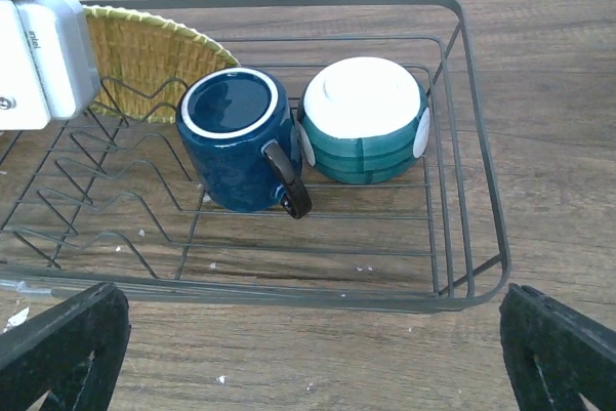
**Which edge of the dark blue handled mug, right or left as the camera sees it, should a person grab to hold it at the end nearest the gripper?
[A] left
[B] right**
B

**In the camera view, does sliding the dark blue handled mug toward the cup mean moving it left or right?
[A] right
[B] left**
A

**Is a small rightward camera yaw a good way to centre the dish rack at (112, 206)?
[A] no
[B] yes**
A

